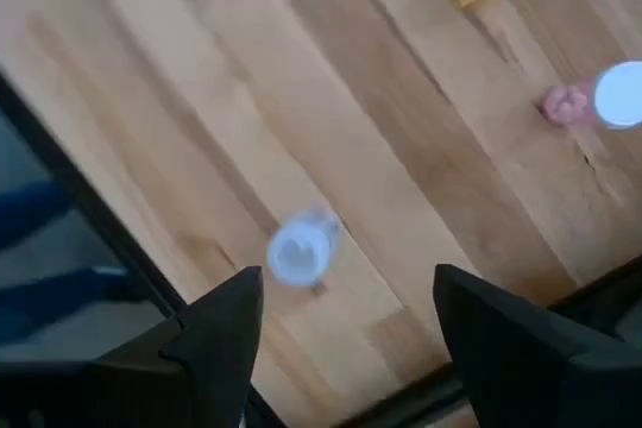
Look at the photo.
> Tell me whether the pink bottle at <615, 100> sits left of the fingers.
No.
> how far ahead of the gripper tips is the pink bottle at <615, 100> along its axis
73 millimeters.
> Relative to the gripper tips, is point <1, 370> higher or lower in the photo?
Lower.
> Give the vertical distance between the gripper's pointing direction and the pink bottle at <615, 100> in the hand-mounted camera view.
Up: 44 millimeters.
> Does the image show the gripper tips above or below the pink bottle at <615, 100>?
Below.
